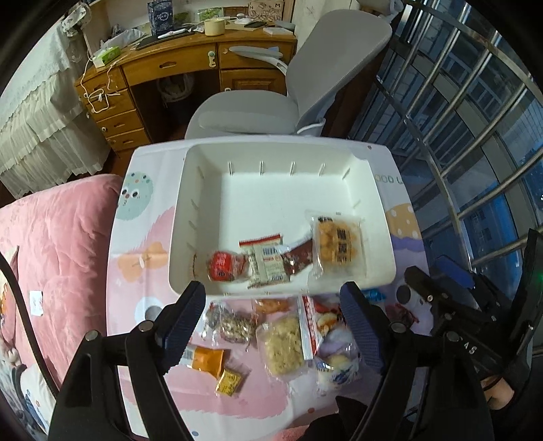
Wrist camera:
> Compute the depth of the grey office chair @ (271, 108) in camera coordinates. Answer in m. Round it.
0.75 m
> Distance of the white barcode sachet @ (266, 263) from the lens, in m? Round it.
0.32 m
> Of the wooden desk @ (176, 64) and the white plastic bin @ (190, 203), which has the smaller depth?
the white plastic bin
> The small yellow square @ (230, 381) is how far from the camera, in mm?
250 mm
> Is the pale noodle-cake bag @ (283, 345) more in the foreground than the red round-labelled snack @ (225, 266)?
yes
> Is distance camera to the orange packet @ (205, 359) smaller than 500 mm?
yes
